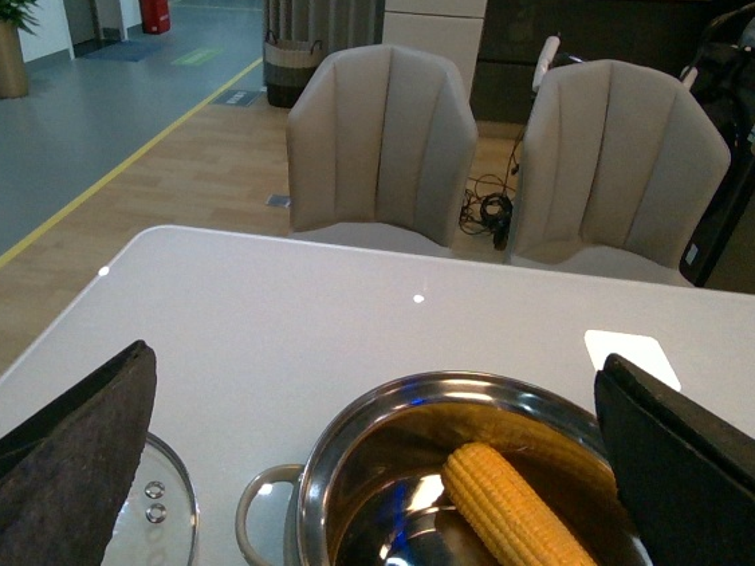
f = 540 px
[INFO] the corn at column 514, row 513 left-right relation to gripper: right
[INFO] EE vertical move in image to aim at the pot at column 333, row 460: down
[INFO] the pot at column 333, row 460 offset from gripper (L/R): left: 0.1 in
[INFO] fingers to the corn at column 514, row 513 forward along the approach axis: 5.8 in
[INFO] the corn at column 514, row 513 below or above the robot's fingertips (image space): below
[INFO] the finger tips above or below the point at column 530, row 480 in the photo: above
